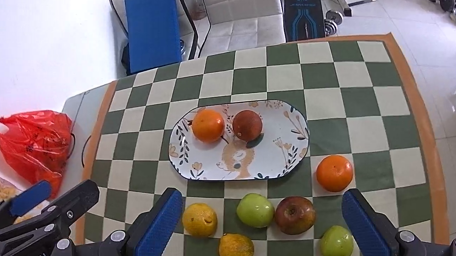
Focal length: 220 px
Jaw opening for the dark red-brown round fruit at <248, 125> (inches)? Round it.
The dark red-brown round fruit at <248, 125>: about 2 inches.
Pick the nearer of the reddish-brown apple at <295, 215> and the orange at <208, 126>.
Pretty sure it's the reddish-brown apple.
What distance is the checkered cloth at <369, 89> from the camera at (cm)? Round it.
It's roughly 43 centimeters from the lens.
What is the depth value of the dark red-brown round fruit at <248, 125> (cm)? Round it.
Looks like 38 centimeters.
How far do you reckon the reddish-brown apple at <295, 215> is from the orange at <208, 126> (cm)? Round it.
I get 22 centimeters.
